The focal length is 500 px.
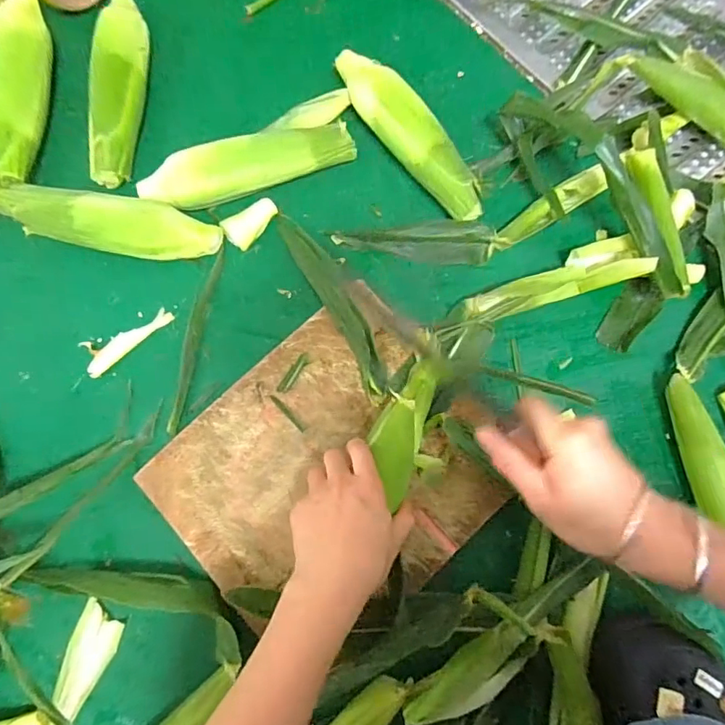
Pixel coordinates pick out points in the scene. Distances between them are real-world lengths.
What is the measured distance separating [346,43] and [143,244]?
34.7 centimetres

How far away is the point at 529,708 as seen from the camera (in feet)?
1.450

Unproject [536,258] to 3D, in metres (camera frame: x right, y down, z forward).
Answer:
(0.188, -0.112, 0.546)

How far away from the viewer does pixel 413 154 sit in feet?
1.701

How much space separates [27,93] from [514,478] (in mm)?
622

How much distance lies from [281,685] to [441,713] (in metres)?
0.203

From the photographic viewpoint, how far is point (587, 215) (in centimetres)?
53.2

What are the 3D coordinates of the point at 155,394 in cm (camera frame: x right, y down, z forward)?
(-21.0, 3.2, 51.1)

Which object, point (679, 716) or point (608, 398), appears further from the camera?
point (608, 398)

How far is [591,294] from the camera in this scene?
0.518 m

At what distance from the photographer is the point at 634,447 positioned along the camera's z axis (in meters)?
0.493

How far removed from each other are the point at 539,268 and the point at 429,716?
0.440 meters

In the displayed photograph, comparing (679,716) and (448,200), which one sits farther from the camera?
(448,200)

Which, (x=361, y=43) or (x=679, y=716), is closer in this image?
(x=679, y=716)

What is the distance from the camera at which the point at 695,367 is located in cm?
49.7

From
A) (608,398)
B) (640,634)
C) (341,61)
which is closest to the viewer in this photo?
(640,634)

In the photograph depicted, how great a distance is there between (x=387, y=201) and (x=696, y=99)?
0.336m

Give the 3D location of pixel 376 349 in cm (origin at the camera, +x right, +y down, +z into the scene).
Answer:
(1.4, -1.3, 50.2)

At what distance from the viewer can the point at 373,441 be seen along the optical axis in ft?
1.480

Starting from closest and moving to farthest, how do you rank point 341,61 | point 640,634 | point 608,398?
point 640,634, point 608,398, point 341,61

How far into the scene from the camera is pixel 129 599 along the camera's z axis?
16.58 inches

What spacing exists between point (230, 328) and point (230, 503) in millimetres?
176

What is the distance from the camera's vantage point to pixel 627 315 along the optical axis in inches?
20.46
